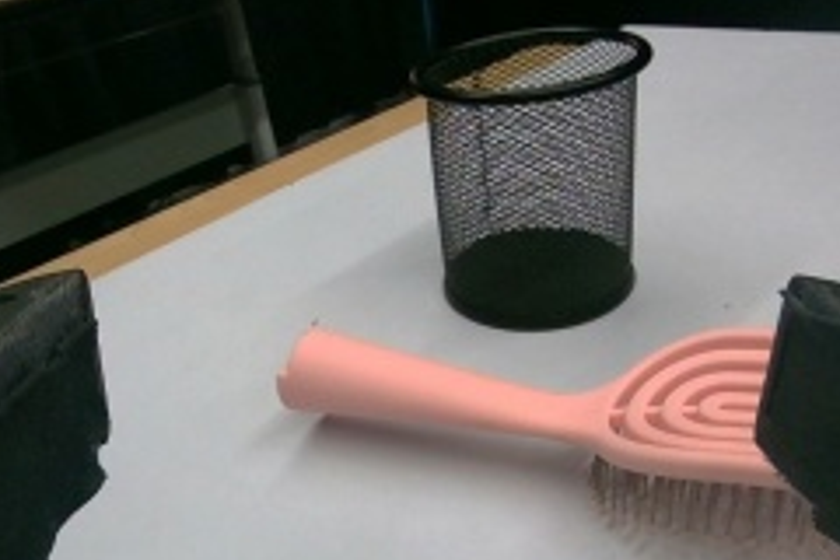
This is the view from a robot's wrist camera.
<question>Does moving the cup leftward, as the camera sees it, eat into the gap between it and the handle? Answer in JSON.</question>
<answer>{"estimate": "yes"}</answer>
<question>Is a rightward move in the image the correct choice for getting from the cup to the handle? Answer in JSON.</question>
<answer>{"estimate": "no"}</answer>
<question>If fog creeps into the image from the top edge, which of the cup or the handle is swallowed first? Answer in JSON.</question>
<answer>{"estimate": "the cup"}</answer>
